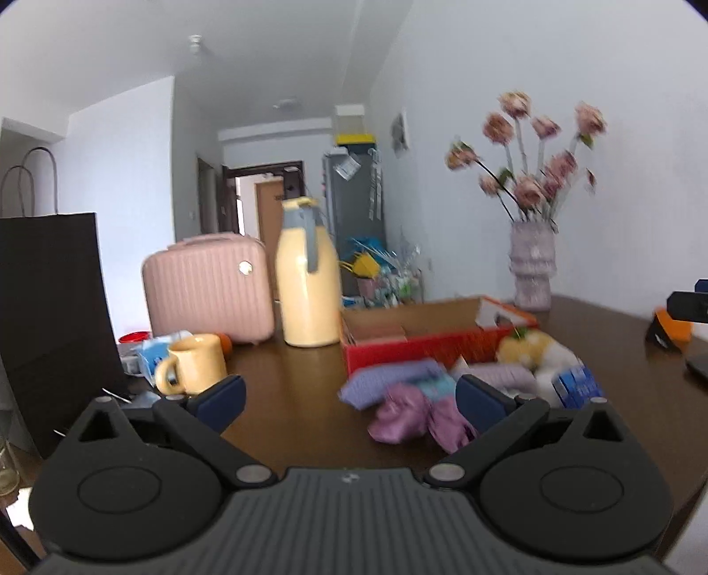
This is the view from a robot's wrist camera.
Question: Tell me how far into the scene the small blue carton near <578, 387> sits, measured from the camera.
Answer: Seen from the camera, the small blue carton near <578, 387> lies at a depth of 0.309 meters.

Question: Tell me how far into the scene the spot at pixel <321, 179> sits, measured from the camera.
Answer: Seen from the camera, the spot at pixel <321, 179> lies at a depth of 4.732 meters.

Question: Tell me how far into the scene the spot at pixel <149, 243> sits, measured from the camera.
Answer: Seen from the camera, the spot at pixel <149, 243> lies at a depth of 2.554 meters.

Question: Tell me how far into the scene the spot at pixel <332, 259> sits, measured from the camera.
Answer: Seen from the camera, the spot at pixel <332, 259> lies at a depth of 0.699 meters.

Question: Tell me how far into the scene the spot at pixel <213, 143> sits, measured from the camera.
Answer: Seen from the camera, the spot at pixel <213, 143> lies at a depth of 3.889 meters.

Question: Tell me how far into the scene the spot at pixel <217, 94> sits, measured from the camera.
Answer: Seen from the camera, the spot at pixel <217, 94> lies at a depth of 2.979 meters.

